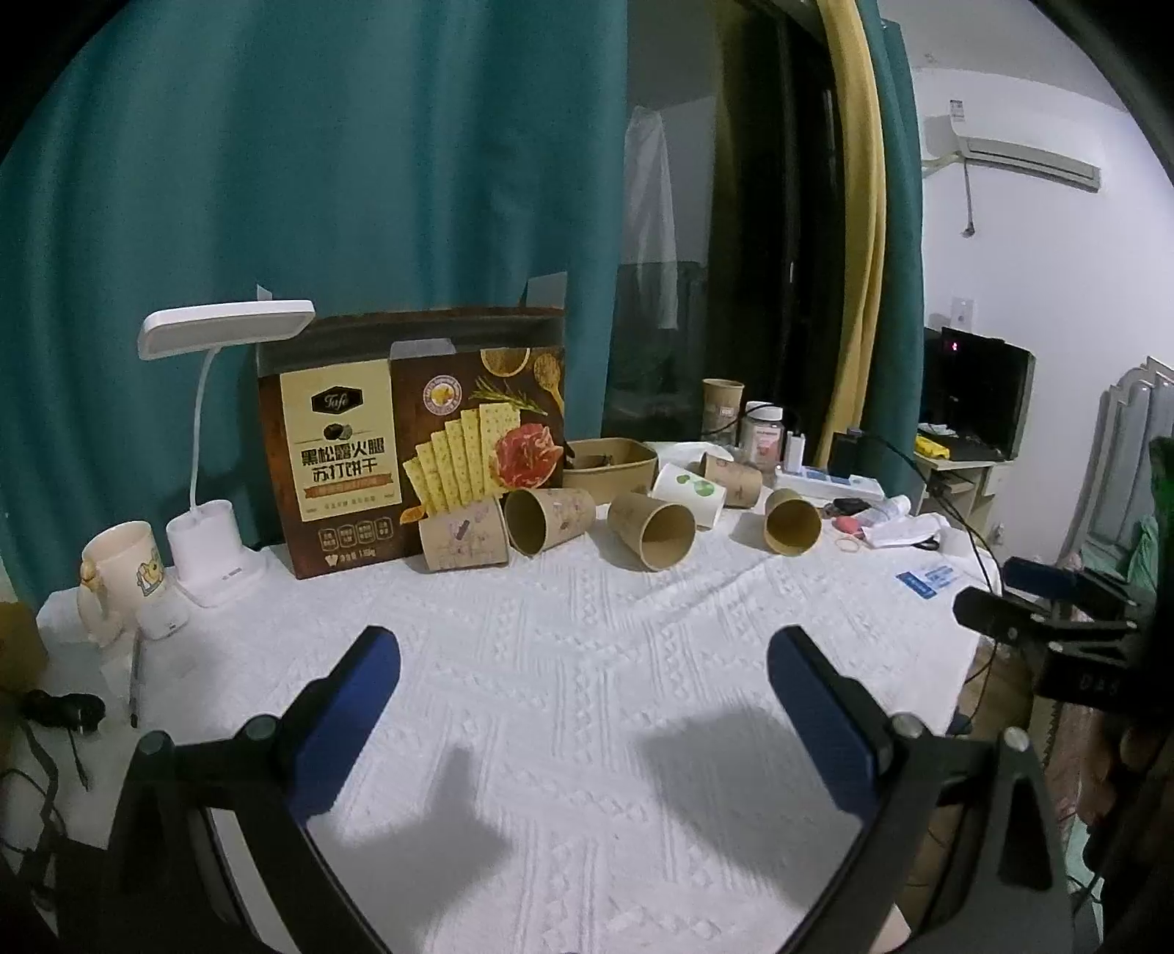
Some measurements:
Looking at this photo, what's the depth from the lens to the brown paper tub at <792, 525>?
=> Approx. 50.3 centimeters.
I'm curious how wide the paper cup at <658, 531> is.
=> Approx. 9.6 centimeters.
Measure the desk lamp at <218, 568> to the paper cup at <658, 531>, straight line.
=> Approx. 49.0 centimeters.
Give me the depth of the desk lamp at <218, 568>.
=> Approx. 36.4 centimeters.
